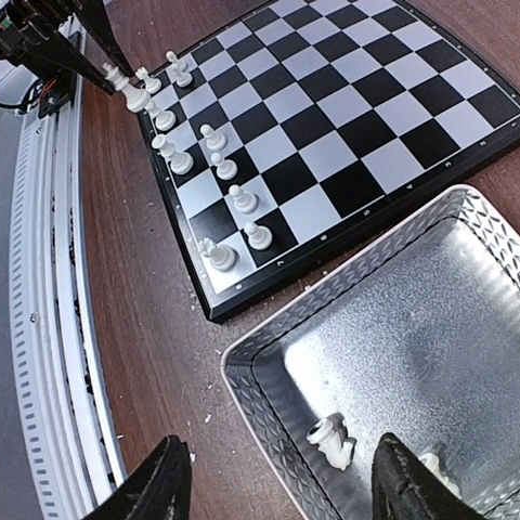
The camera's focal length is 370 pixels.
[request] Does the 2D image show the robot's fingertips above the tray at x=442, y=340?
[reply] No.
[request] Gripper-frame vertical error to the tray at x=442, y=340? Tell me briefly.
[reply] It's 0.038 m down.
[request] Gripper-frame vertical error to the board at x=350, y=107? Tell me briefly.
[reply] Move 0.087 m up.
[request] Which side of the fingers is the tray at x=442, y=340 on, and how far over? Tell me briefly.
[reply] About 0.098 m right, I think.
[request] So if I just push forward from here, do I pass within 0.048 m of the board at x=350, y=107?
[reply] no
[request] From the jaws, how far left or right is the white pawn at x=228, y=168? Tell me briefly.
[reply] 0.035 m left or so.
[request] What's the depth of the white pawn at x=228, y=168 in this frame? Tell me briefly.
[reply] Looks like 0.262 m.
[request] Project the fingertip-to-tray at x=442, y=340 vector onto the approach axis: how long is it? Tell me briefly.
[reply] 0.101 m.
